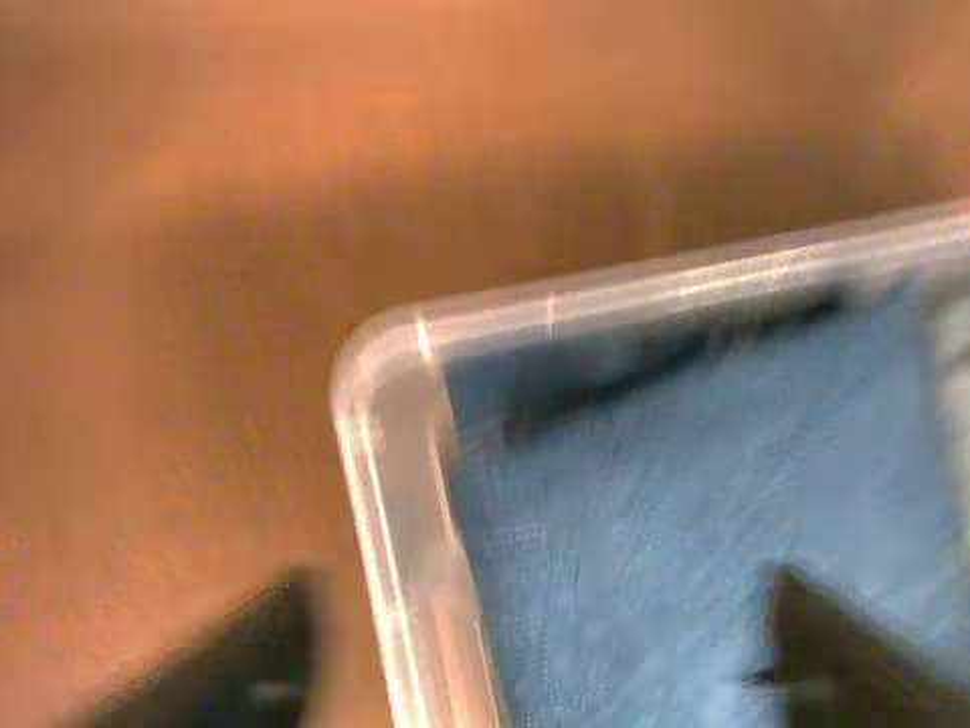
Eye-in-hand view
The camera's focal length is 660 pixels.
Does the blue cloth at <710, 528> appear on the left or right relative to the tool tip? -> right
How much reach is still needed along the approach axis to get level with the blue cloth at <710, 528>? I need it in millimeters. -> about 103 millimeters
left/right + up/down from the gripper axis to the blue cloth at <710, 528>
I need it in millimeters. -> right by 54 millimeters; down by 73 millimeters
